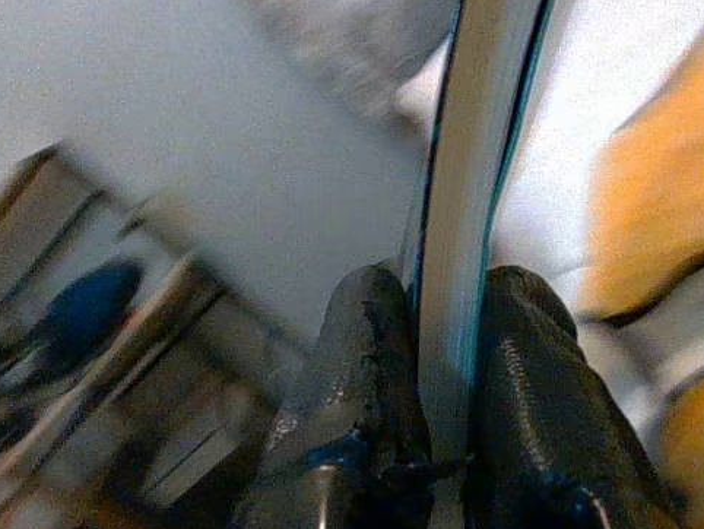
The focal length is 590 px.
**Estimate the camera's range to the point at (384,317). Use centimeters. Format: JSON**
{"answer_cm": 7.6}

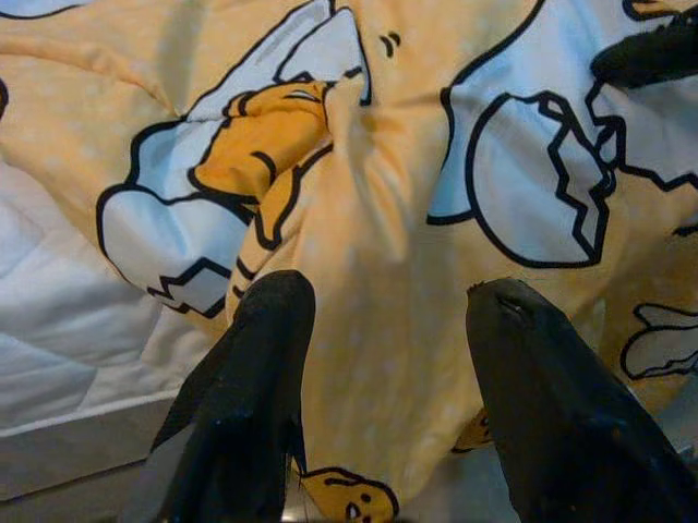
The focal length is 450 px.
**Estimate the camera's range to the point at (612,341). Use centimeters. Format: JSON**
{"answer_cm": 51.4}

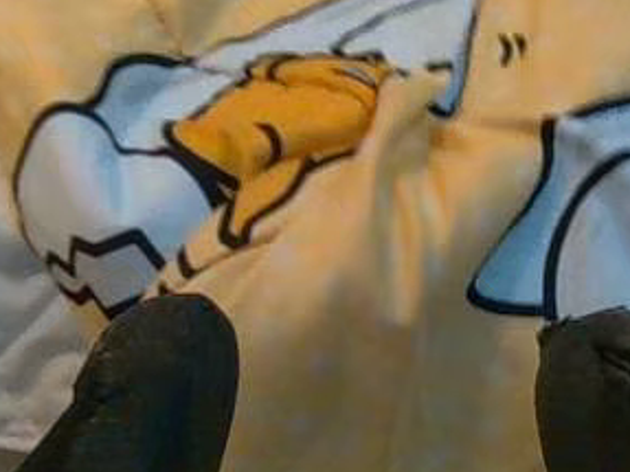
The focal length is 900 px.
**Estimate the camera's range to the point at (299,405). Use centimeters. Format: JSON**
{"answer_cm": 35.7}

